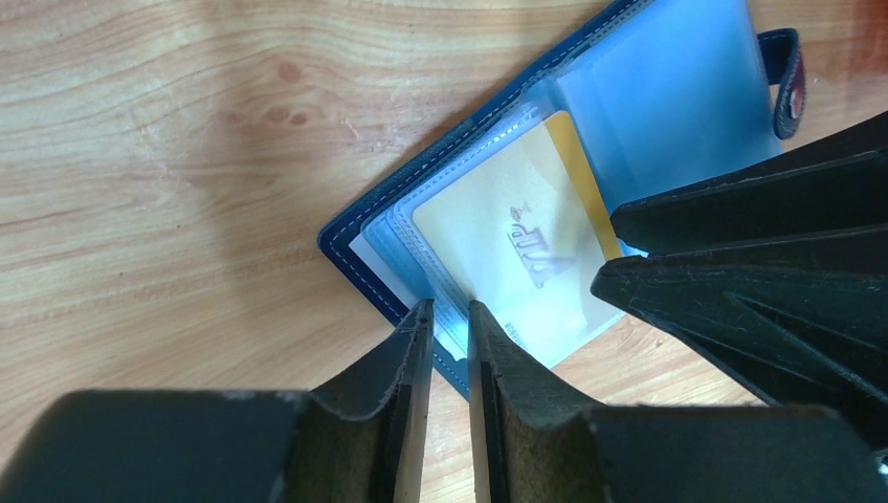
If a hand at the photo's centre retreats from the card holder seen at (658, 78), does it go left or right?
left
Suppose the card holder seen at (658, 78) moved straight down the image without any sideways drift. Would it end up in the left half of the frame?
no
